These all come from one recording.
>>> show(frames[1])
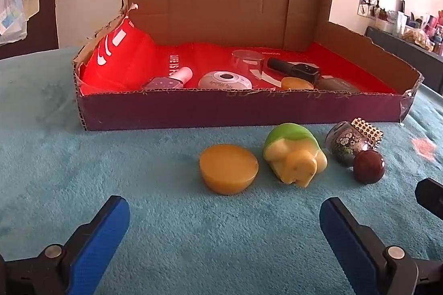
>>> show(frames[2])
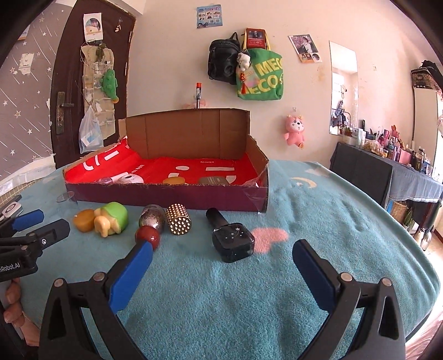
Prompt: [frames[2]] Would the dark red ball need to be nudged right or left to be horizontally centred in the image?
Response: right

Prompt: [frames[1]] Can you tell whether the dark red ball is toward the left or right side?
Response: right

